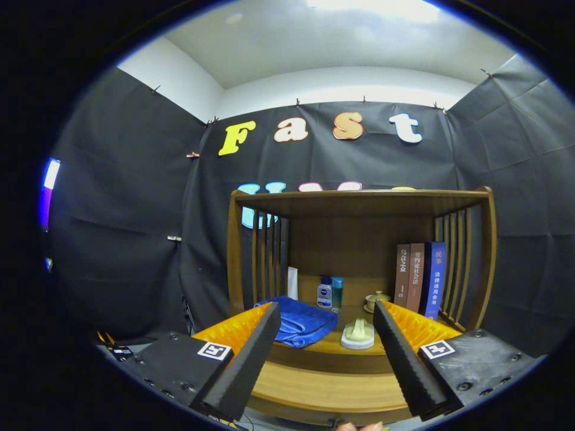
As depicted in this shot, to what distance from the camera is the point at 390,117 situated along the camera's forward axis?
1017 millimetres

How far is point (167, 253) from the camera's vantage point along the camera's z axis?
1099 mm

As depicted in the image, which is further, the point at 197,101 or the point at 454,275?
the point at 197,101

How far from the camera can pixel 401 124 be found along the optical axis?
38.53 inches

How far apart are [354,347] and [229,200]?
1111 millimetres

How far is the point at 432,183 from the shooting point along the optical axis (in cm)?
84.3

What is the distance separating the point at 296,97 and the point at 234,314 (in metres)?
1.669

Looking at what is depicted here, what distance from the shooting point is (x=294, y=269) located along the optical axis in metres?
0.609

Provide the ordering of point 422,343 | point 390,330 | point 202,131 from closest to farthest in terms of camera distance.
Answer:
1. point 422,343
2. point 390,330
3. point 202,131

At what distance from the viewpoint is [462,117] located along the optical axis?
0.724m

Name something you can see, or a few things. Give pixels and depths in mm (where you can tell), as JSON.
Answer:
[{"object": "scrub brush", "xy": [358, 333], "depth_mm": 320}, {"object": "countertop", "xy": [324, 344], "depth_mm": 345}, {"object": "little lidded cup", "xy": [371, 303]}, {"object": "folded blue towel", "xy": [300, 323], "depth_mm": 374}, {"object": "wooden cabinet", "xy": [360, 203]}]

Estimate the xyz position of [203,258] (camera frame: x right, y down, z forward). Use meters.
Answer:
(-0.565, 0.311, 1.178)

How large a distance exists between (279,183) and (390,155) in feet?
2.184

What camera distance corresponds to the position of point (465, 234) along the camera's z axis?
1.065 feet

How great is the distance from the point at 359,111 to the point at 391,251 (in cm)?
110.0

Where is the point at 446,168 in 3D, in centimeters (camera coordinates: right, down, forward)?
(89.5, -33.6, 82.9)

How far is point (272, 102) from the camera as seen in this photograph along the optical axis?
4.616 feet

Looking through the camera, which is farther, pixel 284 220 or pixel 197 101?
pixel 197 101
